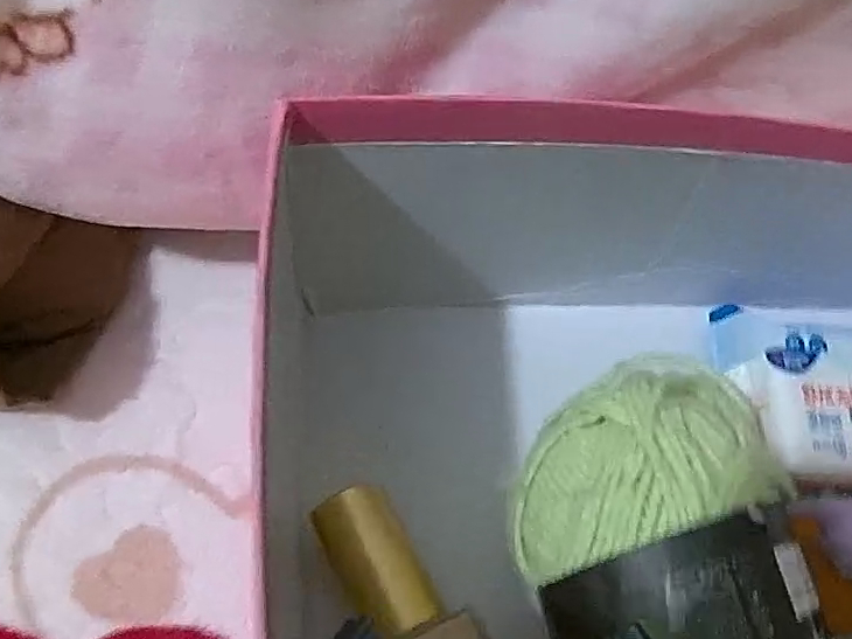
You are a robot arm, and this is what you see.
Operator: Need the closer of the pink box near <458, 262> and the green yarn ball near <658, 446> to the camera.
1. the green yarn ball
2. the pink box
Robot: 1
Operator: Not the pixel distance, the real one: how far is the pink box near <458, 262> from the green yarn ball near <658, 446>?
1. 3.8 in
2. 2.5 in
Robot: 1
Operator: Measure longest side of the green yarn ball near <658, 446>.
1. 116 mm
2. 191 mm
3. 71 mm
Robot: 3
